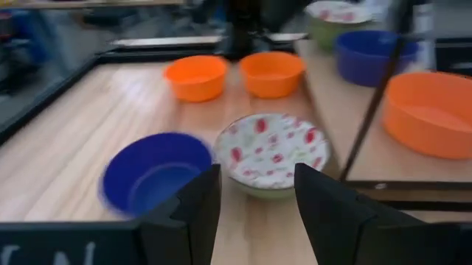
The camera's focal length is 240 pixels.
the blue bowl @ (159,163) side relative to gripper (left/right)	left
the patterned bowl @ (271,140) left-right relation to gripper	right
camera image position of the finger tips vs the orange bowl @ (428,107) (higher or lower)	lower
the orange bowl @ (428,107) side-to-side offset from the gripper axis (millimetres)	229 right
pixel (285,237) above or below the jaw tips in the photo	below
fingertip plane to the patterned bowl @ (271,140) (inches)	7.6
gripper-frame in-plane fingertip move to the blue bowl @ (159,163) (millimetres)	112 left, 84 down
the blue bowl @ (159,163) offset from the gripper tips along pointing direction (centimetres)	18.1
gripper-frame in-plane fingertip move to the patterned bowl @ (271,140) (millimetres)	32 right, 58 down
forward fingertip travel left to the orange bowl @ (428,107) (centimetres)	19.6
